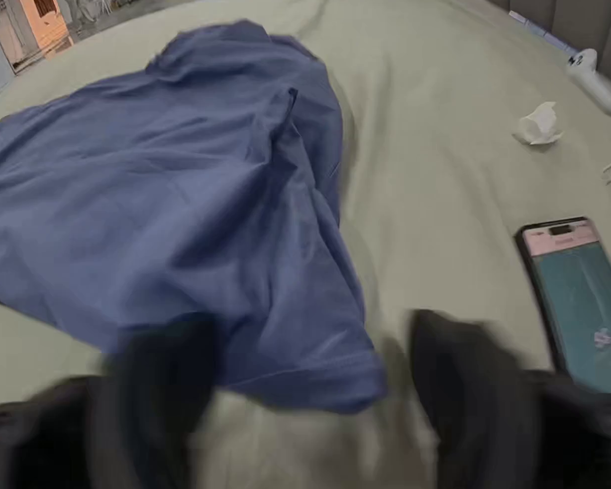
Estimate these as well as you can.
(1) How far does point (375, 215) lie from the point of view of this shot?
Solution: 0.176 metres
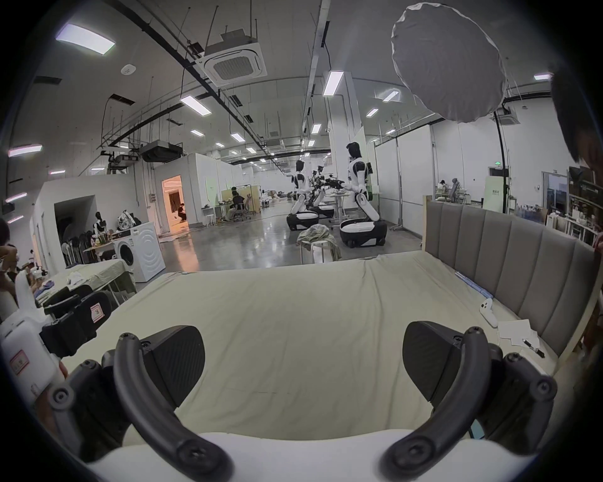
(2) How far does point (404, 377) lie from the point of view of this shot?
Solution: 0.320 metres
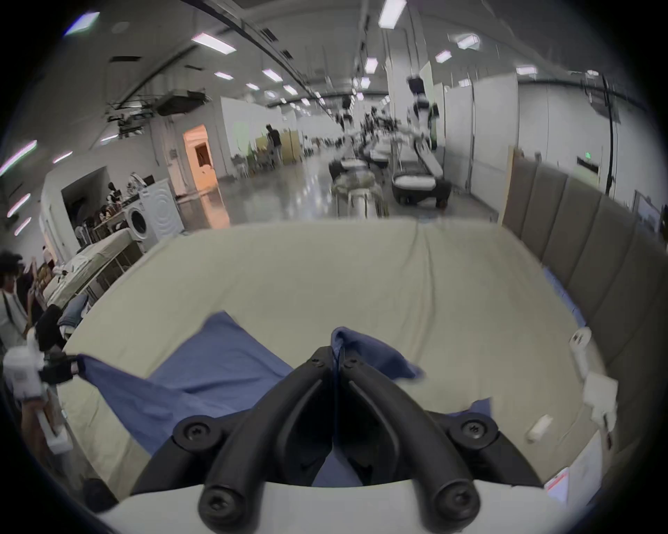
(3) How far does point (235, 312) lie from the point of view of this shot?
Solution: 0.445 metres
